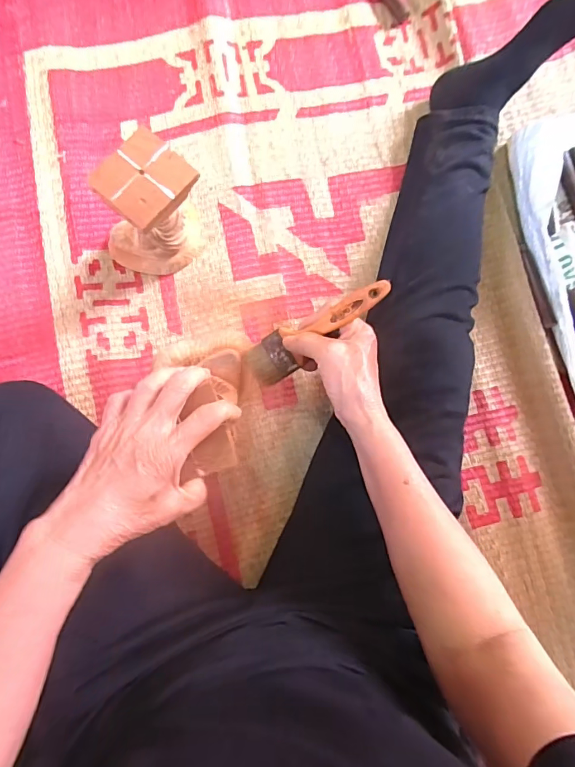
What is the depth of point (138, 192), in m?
0.440
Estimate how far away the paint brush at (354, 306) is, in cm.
43.6
